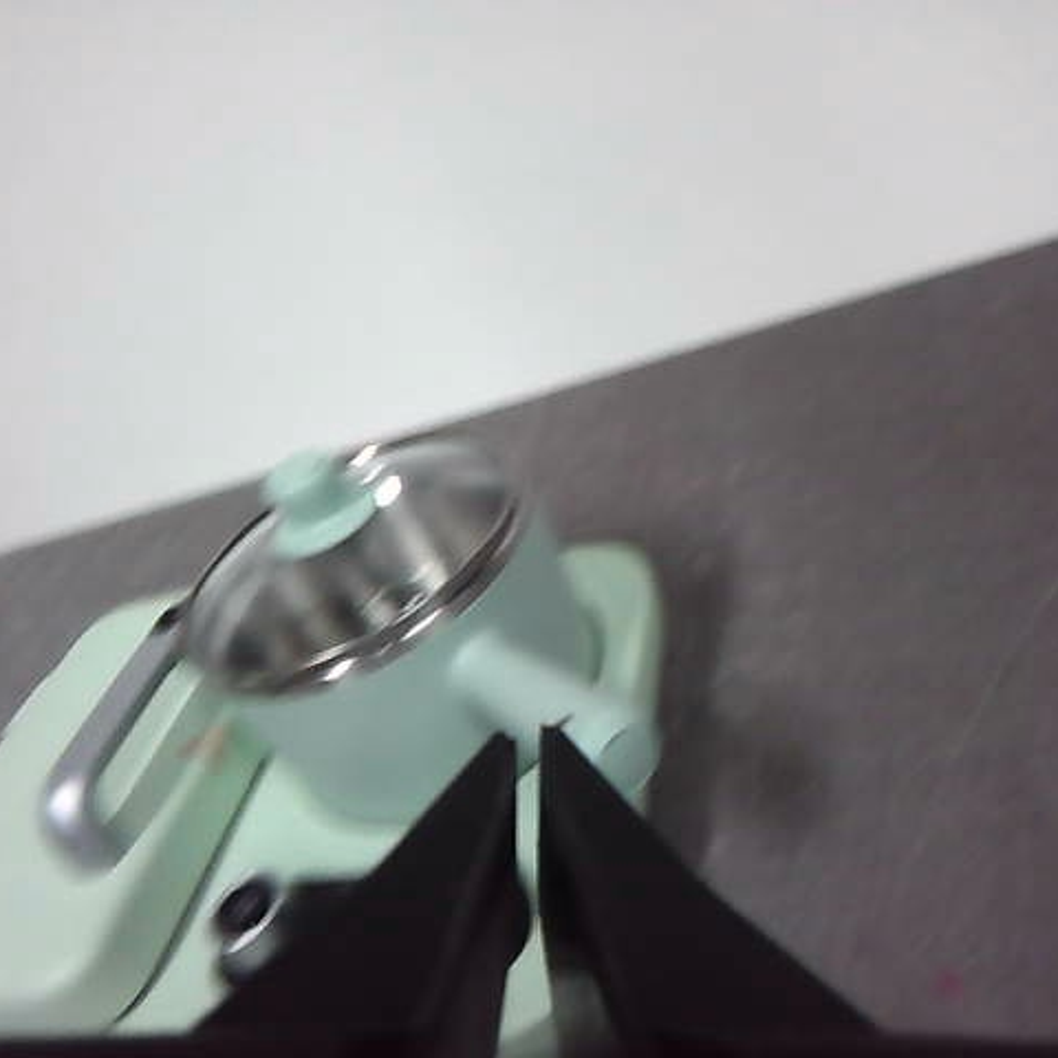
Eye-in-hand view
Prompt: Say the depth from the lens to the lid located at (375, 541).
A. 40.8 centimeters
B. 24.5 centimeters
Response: A.

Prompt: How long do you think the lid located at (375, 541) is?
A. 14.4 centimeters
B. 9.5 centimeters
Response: A.

